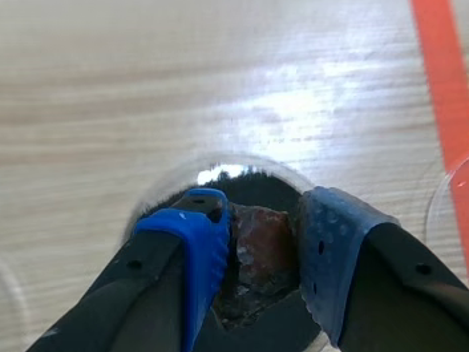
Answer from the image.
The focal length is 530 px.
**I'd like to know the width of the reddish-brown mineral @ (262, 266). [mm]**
20 mm

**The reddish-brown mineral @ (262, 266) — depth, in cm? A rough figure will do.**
15 cm

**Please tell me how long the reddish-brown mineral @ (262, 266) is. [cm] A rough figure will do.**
3 cm

